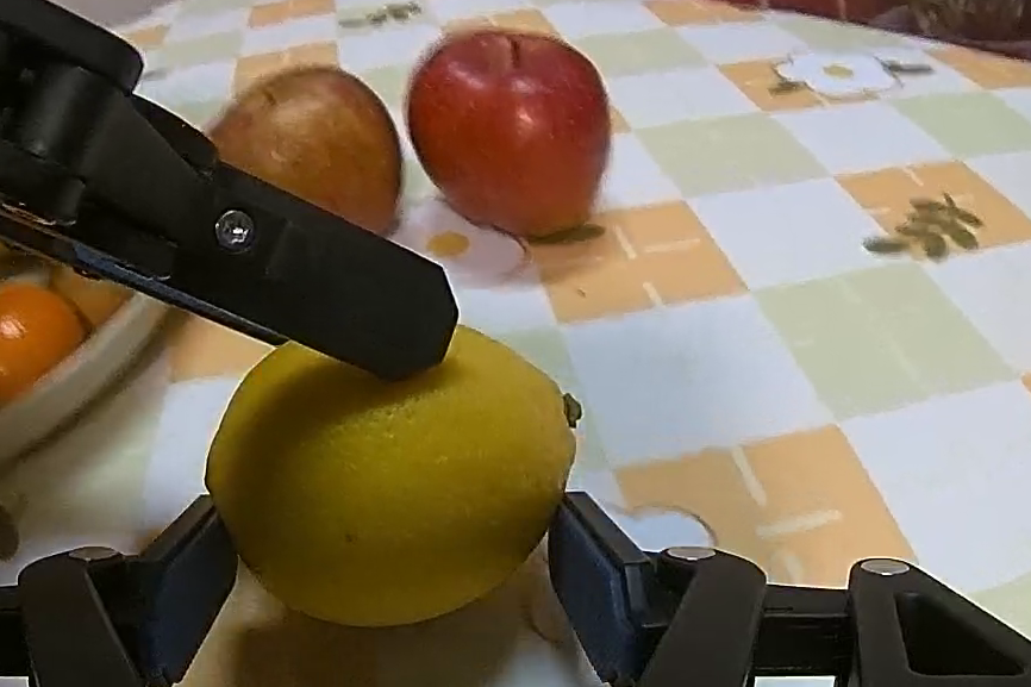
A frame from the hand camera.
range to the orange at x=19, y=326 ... 222 millimeters
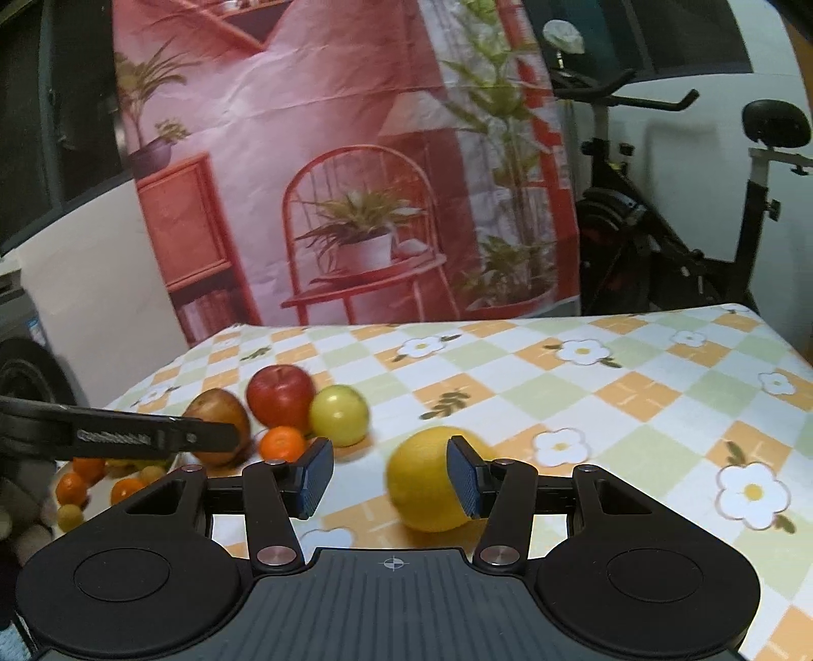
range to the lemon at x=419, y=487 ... 172 millimeters
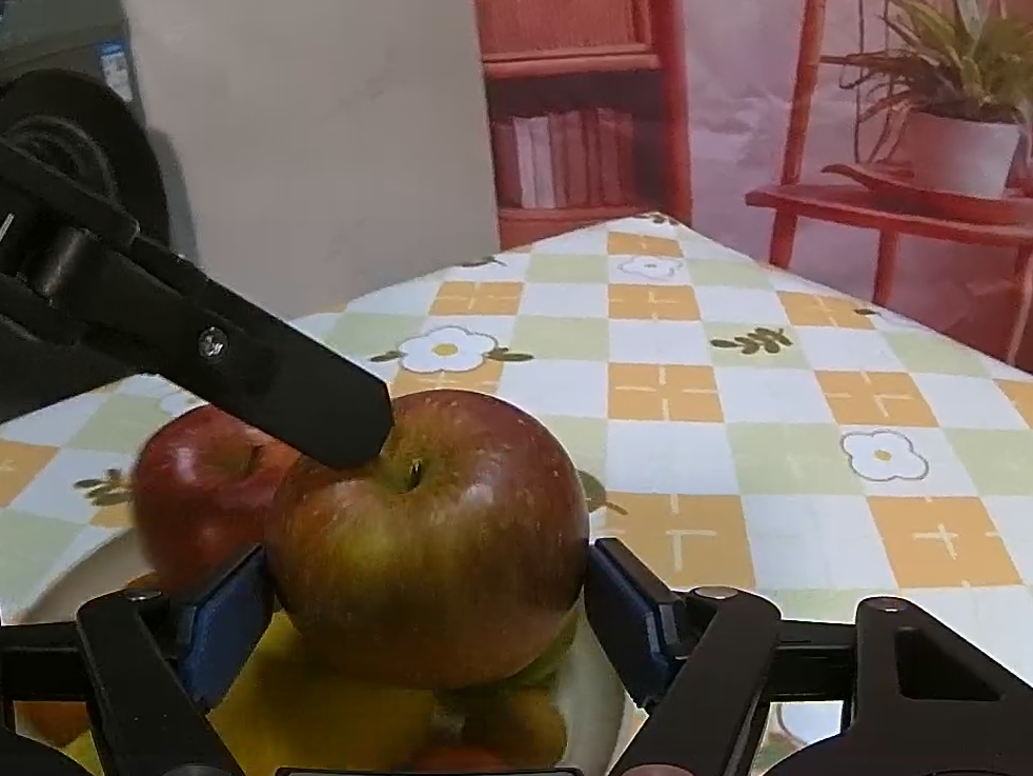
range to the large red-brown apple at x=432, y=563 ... 121 millimeters
